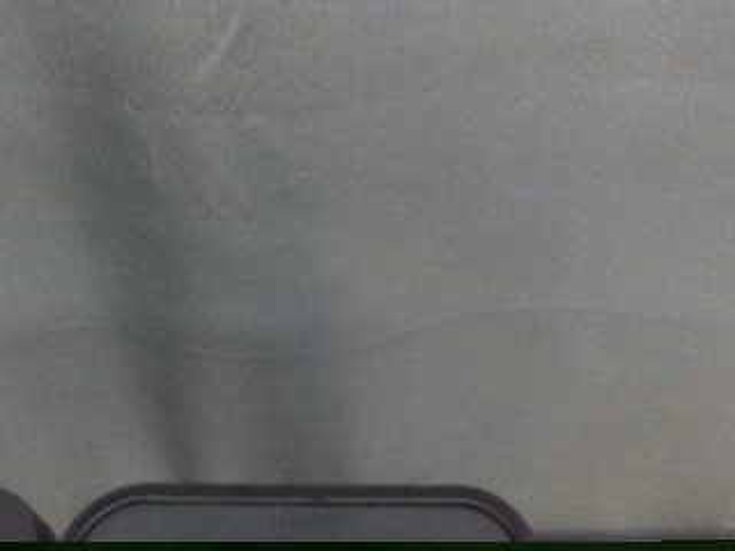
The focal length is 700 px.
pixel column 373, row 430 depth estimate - 40.2 centimetres.
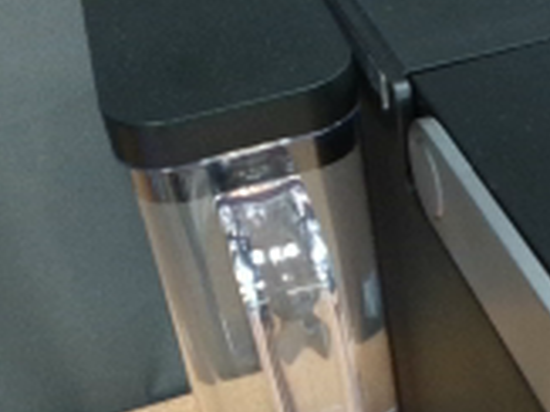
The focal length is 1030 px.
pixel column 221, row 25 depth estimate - 34.2 centimetres.
